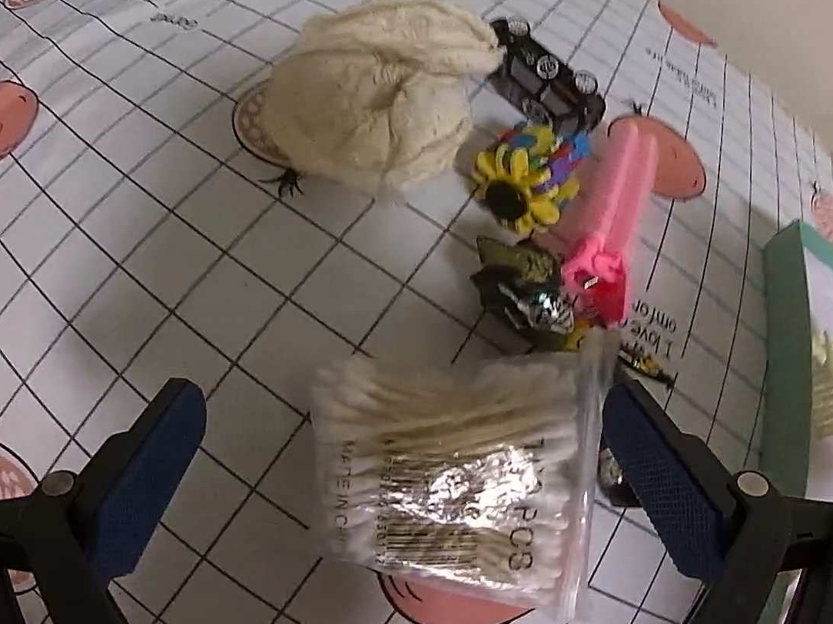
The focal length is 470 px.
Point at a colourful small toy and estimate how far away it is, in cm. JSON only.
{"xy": [525, 176], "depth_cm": 16.5}
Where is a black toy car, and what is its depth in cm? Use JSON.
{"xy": [533, 80], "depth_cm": 20.5}
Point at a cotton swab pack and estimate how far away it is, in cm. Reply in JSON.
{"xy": [461, 478], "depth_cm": 10.7}
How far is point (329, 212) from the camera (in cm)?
17.9
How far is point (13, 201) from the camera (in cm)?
15.3
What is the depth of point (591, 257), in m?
0.161
